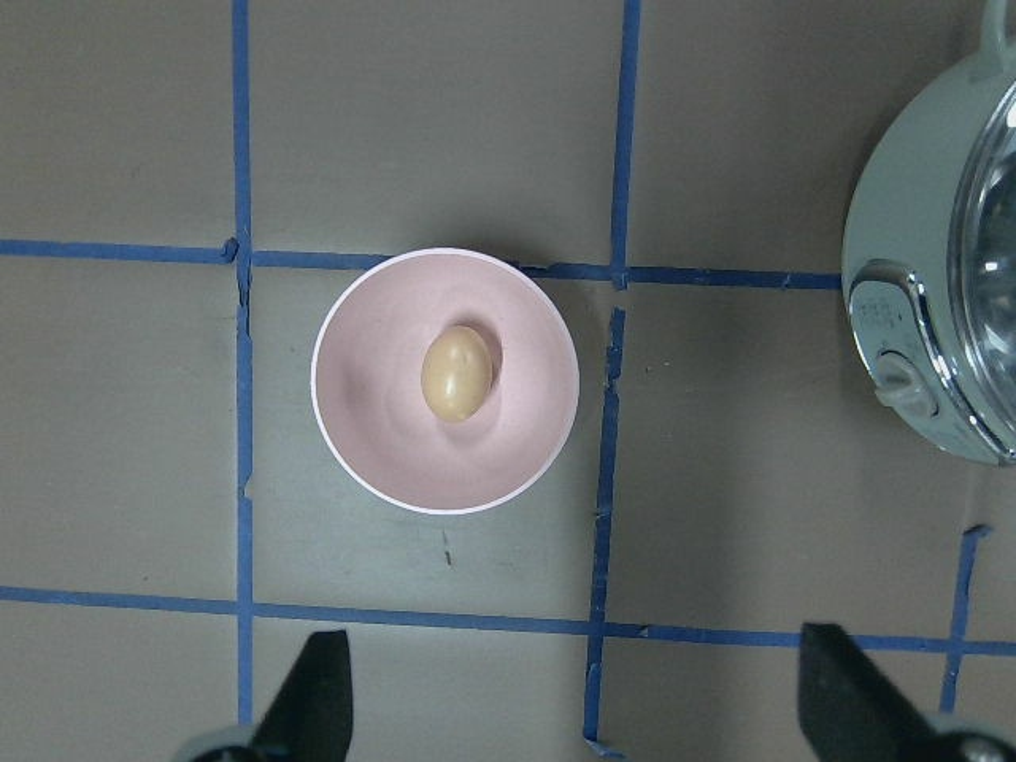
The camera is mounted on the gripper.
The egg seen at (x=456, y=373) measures 0.042 metres across.
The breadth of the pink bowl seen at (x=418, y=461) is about 0.148 metres.
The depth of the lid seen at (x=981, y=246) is 0.324 metres.
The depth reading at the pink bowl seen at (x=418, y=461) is 0.456 metres.
